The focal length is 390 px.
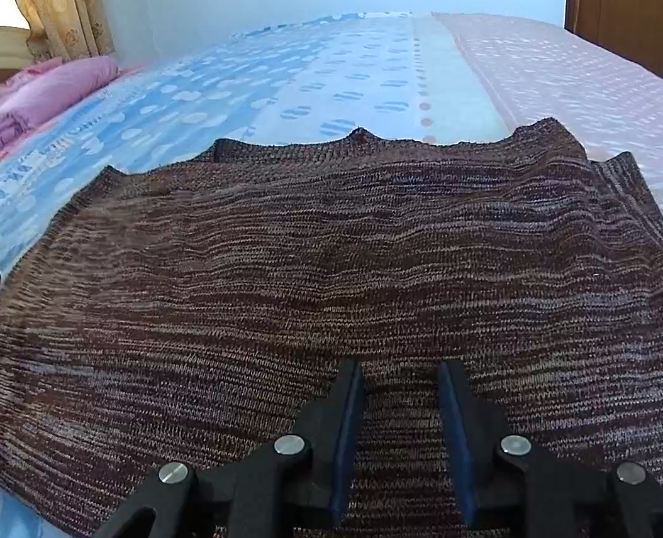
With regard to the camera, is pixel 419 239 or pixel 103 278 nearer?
pixel 419 239

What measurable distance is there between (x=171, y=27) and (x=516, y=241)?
2.485m

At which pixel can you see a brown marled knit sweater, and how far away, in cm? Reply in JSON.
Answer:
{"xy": [344, 279], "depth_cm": 15.8}

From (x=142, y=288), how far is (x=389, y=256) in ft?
0.400

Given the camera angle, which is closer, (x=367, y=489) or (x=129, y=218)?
(x=367, y=489)

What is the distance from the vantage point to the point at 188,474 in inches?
2.65

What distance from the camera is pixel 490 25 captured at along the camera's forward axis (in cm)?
70.4

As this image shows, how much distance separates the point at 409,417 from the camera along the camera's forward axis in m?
0.111

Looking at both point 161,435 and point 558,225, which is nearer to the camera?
point 161,435

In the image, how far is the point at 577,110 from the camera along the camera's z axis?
28.7 cm

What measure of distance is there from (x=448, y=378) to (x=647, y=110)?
403 mm

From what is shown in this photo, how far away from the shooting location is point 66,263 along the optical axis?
21.5cm

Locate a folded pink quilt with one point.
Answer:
[36, 104]

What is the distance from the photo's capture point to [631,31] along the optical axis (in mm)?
1391

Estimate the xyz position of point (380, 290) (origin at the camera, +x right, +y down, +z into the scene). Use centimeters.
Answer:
(1.9, 0.9, 15.1)

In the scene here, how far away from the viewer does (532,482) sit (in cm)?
5.7

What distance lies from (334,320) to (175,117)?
0.417 meters

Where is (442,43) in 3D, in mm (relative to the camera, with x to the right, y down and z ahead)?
(170, -379, 546)

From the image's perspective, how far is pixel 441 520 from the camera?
8.4 centimetres
